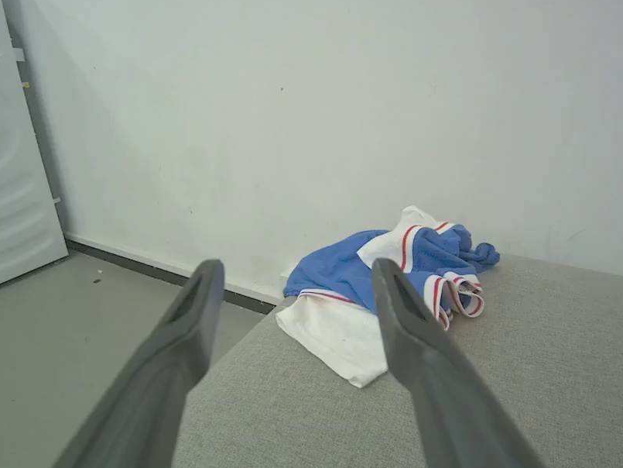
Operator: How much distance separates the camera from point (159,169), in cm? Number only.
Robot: 106.5
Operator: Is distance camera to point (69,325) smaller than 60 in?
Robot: yep
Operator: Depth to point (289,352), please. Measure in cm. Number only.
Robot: 37.3
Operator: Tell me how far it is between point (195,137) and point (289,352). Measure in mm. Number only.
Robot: 733
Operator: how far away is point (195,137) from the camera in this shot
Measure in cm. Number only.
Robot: 95.4
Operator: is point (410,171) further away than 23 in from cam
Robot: yep
